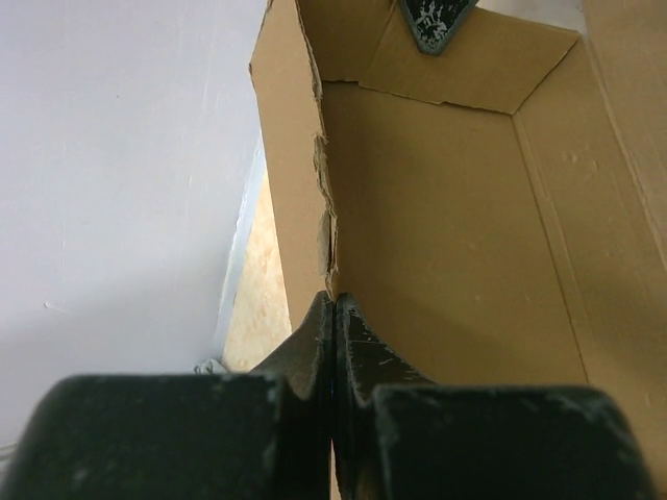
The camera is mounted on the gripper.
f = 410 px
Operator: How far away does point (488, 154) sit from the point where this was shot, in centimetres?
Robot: Roughly 25 centimetres.
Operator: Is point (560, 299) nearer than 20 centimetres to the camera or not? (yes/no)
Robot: No
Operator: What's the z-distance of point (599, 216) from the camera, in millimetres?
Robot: It's about 227 millimetres away.
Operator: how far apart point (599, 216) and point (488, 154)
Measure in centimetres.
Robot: Close to 7 centimetres.
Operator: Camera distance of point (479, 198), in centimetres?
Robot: Maybe 24 centimetres.
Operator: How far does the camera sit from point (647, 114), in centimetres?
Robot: I'd say 21 centimetres.
